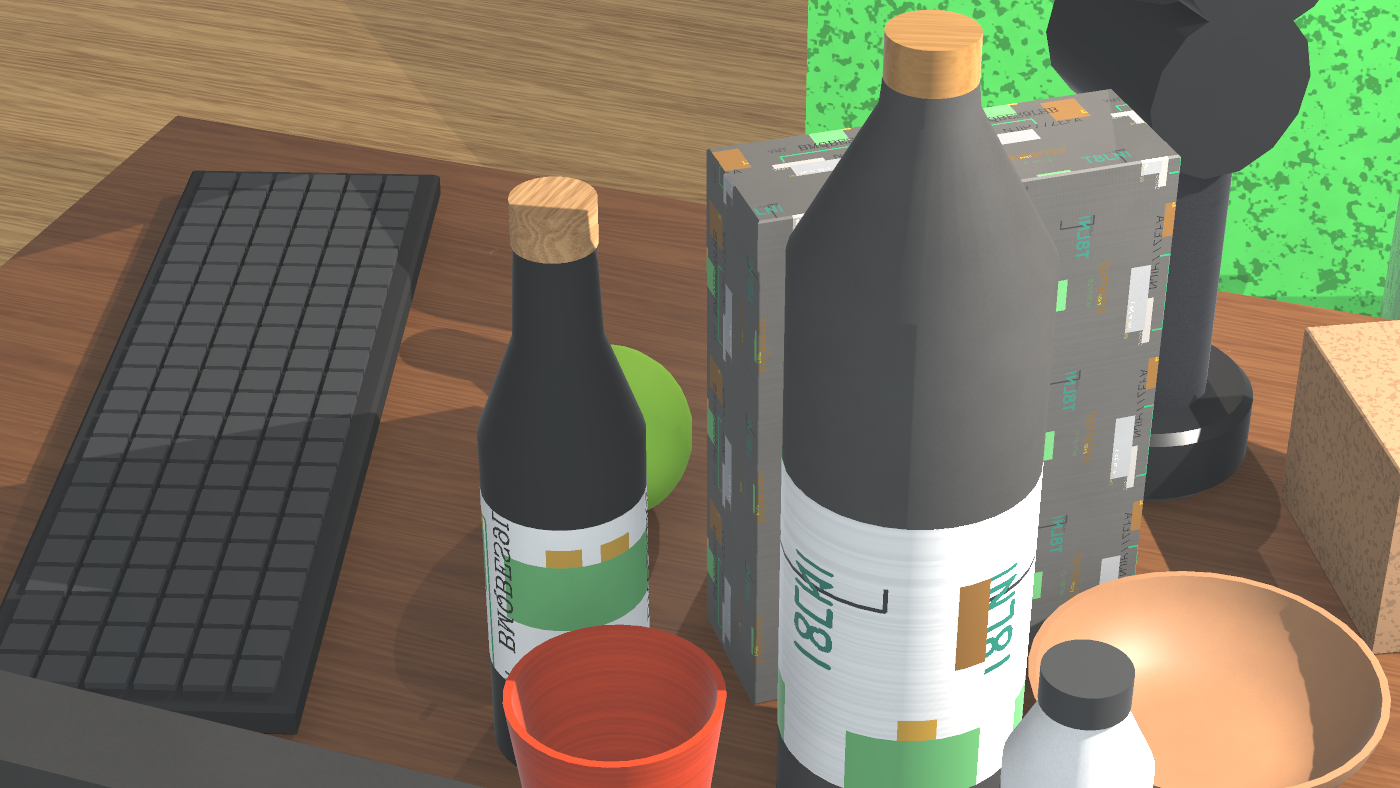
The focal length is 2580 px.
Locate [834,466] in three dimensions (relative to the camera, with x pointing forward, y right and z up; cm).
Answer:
(83.4, 4.3, -2.3)

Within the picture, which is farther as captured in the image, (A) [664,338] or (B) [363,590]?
(A) [664,338]

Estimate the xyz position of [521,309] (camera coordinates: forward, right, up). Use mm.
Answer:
(878, -61, 29)

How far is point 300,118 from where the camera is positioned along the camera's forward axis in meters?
3.277

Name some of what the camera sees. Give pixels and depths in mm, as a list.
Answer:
- keyboard (226,450): 1121 mm

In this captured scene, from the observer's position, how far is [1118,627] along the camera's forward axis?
1.011 m

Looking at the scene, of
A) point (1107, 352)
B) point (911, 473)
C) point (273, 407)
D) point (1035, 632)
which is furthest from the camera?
point (273, 407)

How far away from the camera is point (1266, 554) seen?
1.084 meters

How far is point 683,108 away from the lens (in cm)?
329.8

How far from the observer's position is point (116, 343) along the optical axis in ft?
3.955

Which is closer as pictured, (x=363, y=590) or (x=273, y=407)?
(x=363, y=590)

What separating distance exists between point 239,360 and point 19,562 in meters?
0.152

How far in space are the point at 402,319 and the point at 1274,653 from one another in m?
0.449

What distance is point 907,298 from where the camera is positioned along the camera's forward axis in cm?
79.3

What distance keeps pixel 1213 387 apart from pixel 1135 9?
0.190 m

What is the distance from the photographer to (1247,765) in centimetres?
96.6

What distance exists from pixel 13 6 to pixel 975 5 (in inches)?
72.81

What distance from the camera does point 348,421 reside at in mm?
1141
